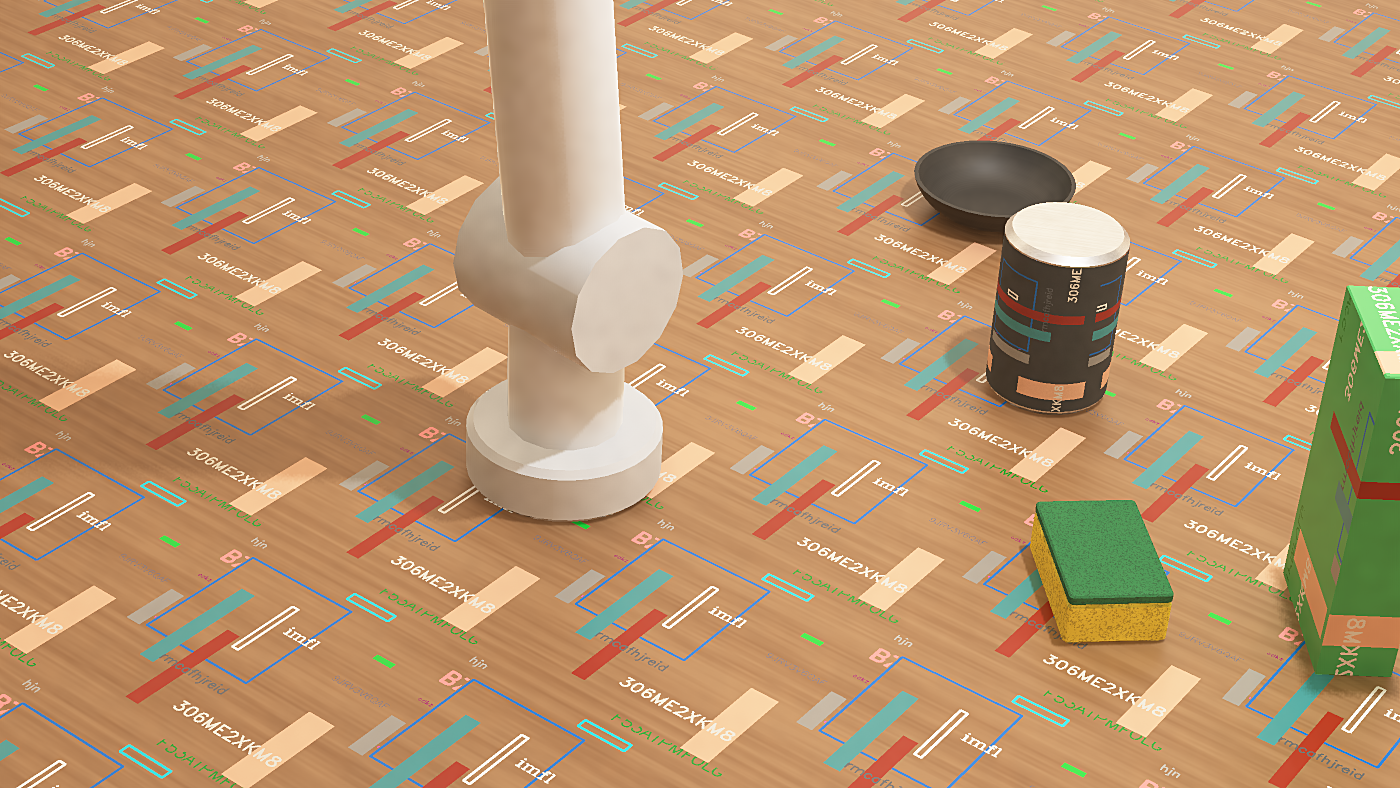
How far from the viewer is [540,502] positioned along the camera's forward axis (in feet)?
4.501

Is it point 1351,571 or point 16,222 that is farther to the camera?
point 16,222

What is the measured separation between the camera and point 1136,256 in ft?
5.467

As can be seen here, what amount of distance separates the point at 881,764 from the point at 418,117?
2.420 ft

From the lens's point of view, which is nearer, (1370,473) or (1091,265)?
(1370,473)

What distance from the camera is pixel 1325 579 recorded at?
50.76 inches

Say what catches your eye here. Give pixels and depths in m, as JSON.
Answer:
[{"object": "box", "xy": [1353, 498], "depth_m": 1.245}, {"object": "can", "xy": [1056, 307], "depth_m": 1.453}]

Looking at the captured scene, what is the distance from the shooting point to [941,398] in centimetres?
150.8

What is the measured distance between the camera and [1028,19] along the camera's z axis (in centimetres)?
198.0

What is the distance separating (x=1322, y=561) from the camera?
1296 mm

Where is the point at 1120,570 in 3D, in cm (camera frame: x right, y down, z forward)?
(22.3, 9.4, 131.7)

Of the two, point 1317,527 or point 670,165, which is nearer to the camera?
point 1317,527

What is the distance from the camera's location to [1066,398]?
4.880 ft

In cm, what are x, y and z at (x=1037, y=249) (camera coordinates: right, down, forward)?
(19.6, -8.4, 144.4)

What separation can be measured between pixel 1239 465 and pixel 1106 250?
0.150m

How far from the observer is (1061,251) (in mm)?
1443

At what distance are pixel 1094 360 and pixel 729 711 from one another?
1.192 ft

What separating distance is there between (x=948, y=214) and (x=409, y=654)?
22.05 inches
